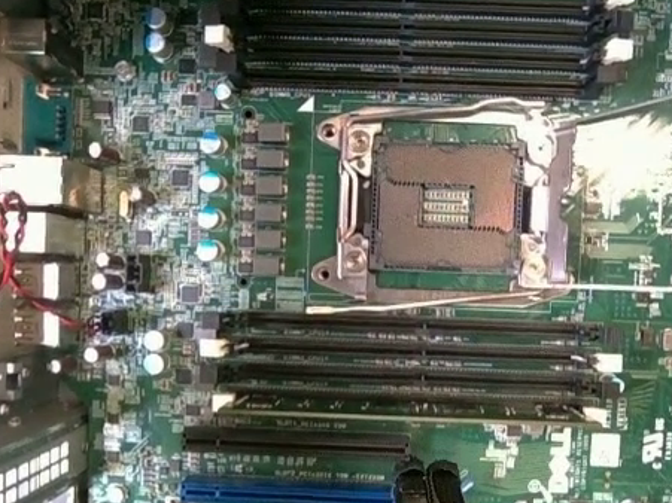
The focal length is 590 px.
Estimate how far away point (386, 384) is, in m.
0.231
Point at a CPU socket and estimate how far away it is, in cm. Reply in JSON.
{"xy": [444, 219], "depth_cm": 22.8}
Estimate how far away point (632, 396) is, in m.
0.232
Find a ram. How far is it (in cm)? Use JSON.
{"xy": [410, 408], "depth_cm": 23.1}
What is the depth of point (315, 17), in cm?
22.5
